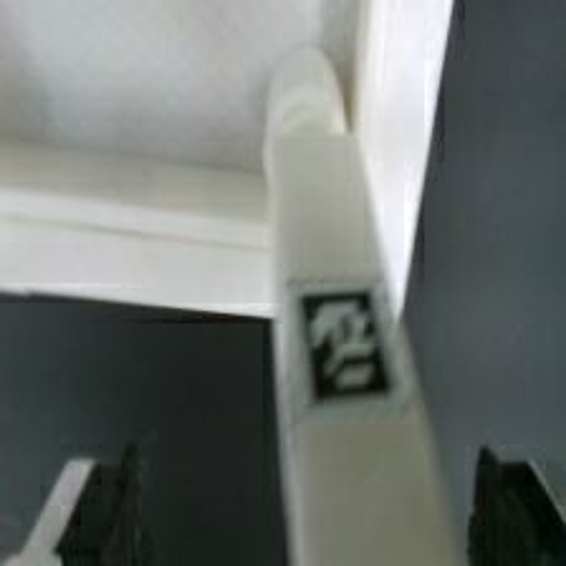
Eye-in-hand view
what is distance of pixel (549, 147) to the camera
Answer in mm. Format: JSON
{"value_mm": 183}

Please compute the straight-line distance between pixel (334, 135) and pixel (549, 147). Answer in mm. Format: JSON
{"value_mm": 108}

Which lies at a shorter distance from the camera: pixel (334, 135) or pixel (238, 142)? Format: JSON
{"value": "pixel (334, 135)"}

